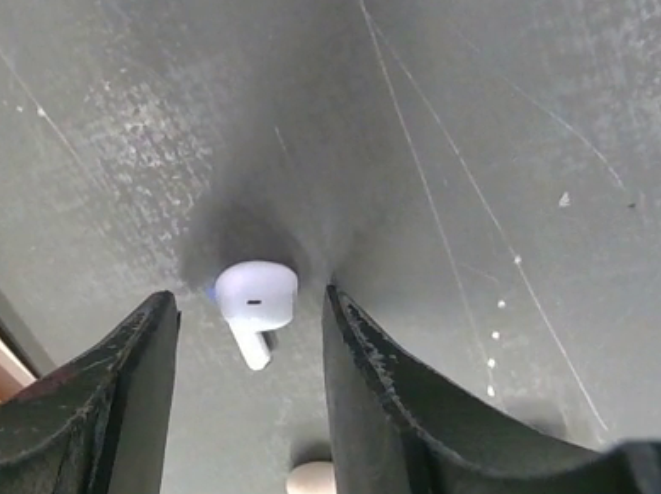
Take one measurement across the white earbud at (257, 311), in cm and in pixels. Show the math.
True size ≈ 1.6 cm
Opposite edges: (230, 326), (296, 292)
Size in pixels = √((296 − 230)² + (326 − 292)²) = 74 px
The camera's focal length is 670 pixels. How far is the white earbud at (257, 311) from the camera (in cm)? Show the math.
Depth = focal length × true size / size in pixels = 670 × 1.6 / 74 = 14.5 cm
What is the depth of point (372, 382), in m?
0.09
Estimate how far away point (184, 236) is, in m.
0.15
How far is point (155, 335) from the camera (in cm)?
11.6
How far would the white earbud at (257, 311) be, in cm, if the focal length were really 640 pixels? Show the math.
Depth = focal length × true size / size in pixels = 640 × 1.6 / 74 = 13.8 cm
